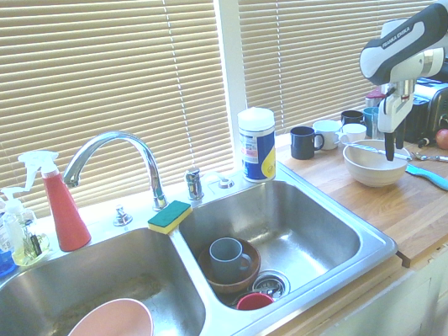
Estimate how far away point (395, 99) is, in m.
0.793
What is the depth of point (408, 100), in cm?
89.3
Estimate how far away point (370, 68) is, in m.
0.697
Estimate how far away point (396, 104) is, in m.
0.798
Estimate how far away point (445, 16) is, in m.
0.519
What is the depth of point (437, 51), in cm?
68.8
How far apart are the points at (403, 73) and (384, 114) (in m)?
0.122
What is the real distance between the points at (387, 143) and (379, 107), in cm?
11.4
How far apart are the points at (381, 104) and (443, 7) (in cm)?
29.8
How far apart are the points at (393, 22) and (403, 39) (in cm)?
19.3
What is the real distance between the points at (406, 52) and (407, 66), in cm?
9.7
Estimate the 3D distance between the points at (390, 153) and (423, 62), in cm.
26.4
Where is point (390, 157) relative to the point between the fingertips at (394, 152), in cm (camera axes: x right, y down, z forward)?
-2.6, 1.1, -4.0
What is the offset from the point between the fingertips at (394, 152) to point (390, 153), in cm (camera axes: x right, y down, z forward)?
-2.8, 0.2, -4.5
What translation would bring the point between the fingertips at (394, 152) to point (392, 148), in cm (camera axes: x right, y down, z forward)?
-2.6, -1.2, -5.7
